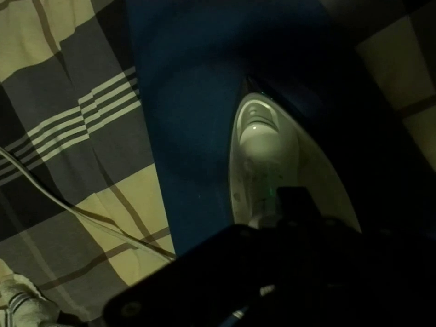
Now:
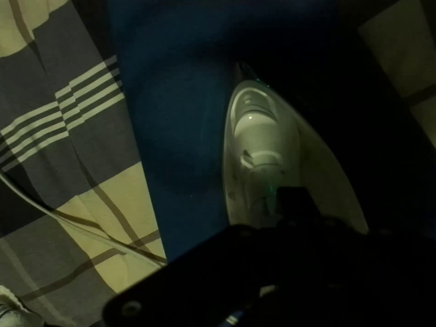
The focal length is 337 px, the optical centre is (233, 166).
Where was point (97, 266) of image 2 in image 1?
[110, 259]
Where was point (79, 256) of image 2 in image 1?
[95, 249]
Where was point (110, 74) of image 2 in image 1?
[128, 83]
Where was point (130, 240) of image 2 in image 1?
[142, 236]
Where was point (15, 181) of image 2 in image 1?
[38, 179]
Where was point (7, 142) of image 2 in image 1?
[32, 143]
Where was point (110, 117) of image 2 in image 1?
[127, 123]
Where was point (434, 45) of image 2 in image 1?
[424, 64]
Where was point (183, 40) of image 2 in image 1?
[196, 54]
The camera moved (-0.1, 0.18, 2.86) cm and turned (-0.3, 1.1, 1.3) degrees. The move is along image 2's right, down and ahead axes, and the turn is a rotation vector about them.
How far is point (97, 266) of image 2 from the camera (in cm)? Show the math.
Same point in image 1: (110, 259)
Lens distortion: small
Corrected for the turn = (110, 259) rotated by (0.3, -1.1, -1.3) degrees = (105, 261)
Shift in x = 105 - 97 = 8 px, too small to triangulate
Depth by eye: about 40.3 cm
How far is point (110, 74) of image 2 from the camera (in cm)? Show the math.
Same point in image 1: (128, 83)
Lens distortion: small
Corrected for the turn = (128, 83) rotated by (0.3, -1.1, -1.3) degrees = (119, 83)
Shift in x = 119 - 110 = 9 px, too small to triangulate
Depth by eye: about 31.8 cm
